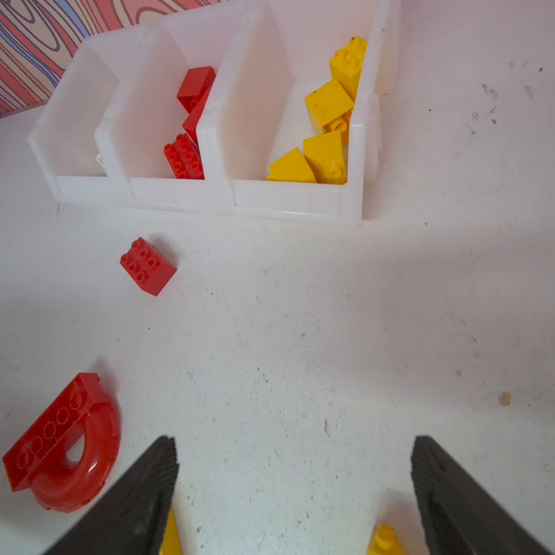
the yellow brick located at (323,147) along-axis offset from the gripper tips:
0.207 m
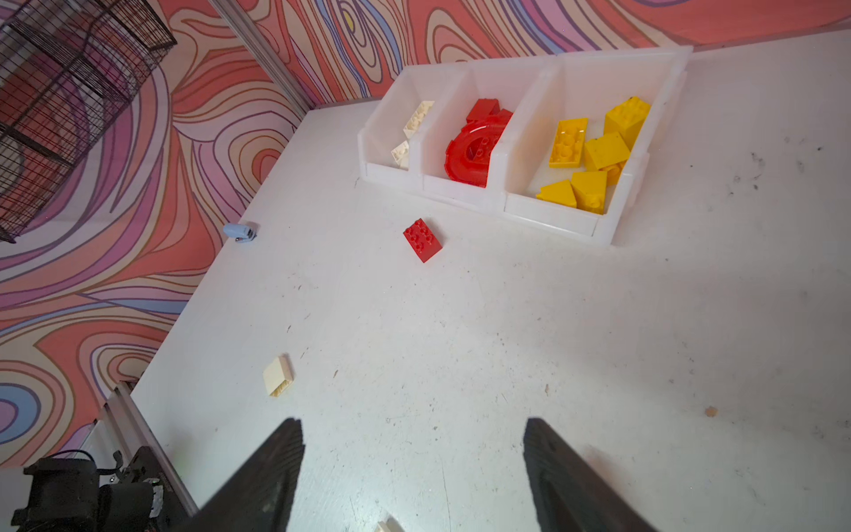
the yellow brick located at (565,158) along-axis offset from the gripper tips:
0.300 m
